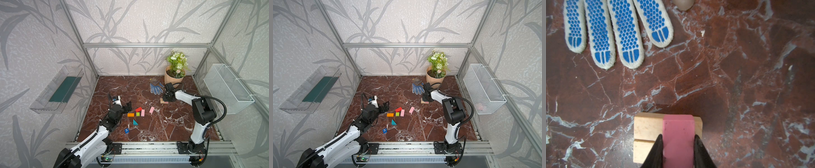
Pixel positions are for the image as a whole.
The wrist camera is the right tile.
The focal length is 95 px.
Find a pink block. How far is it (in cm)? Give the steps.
Position in the image: (677, 138)
Edges: (663, 141), (693, 141)
Apparent size = 693 - 663 = 30 px
Actual size ~ 2.8 cm
Depth = focal length * actual size / apparent size = 95 * 2.8 / 30 = 8.9 cm
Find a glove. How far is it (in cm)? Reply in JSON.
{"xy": [624, 36], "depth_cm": 10.9}
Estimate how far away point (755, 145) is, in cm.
11.2
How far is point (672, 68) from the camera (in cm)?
11.3
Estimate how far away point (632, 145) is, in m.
0.123
